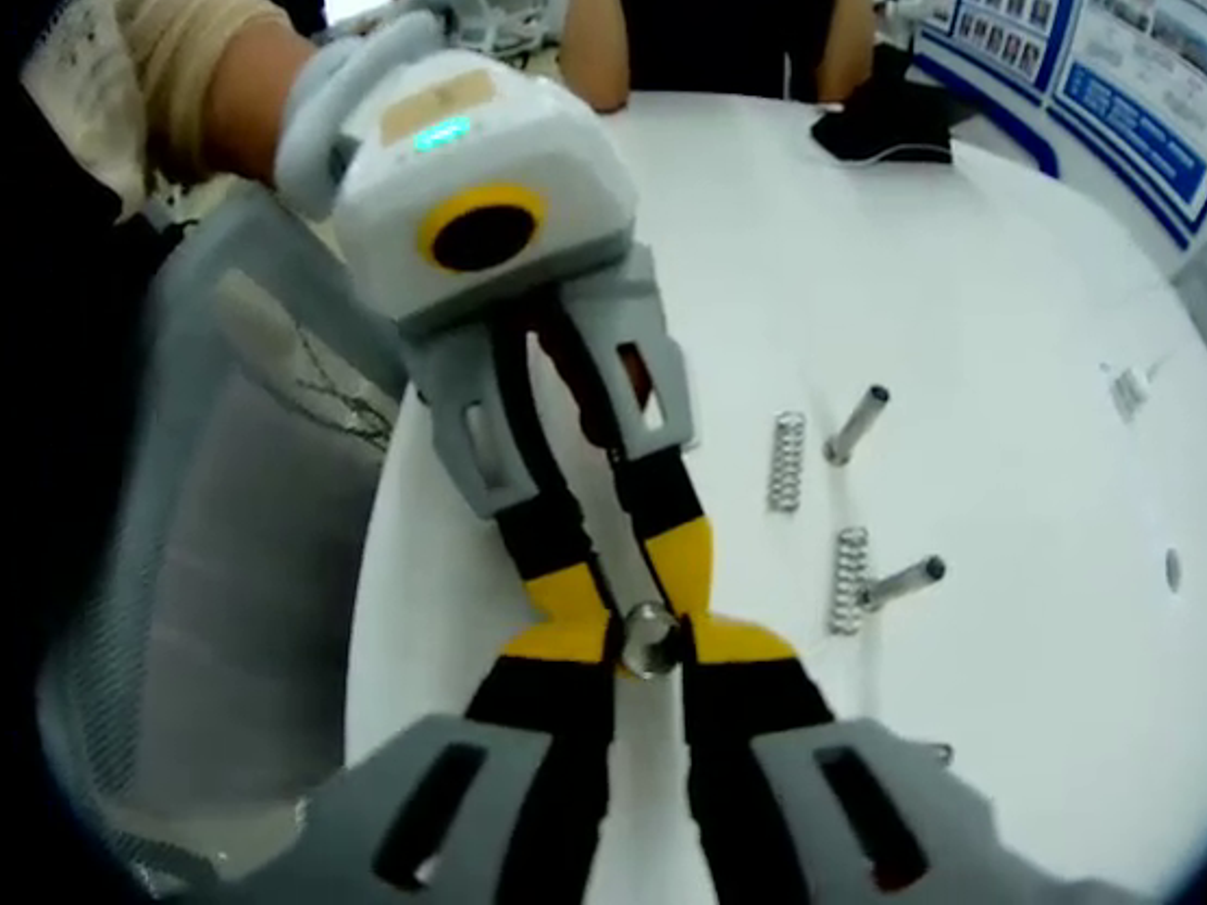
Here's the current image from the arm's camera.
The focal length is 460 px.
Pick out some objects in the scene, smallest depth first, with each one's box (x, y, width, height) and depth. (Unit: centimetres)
1. metal pin: [859, 557, 87, 54]; 17.7 cm
2. metal spring: [829, 526, 41, 109]; 19.9 cm
3. metal pin: [824, 385, 65, 81]; 22.3 cm
4. metal spring: [768, 411, 39, 102]; 23.4 cm

